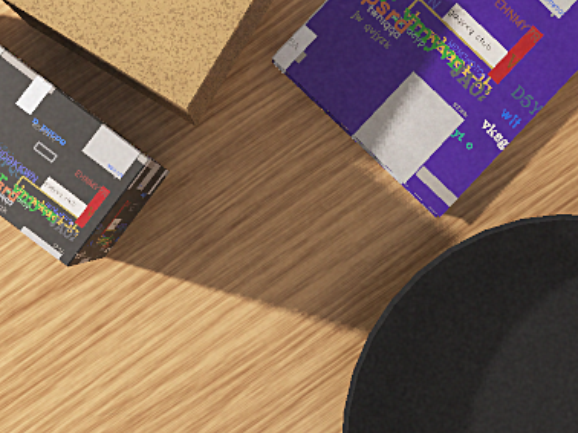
Guess how far point [201, 302] is from the lens. (Unit: meters) Answer: Approximately 0.469 m.
How far does point [477, 101] lie from the point of view of this shot (meters)? Answer: About 0.466 m from the camera.
Compute the depth difference, point [506, 89] minus point [222, 37]. (Unit: meters) Answer: About 0.067 m further away.
What depth does the camera see point [242, 37] at (meters)? Answer: 0.437 m, roughly.
camera to point [491, 141] distance pls
(Unit: meters) Answer: That's 0.466 m.
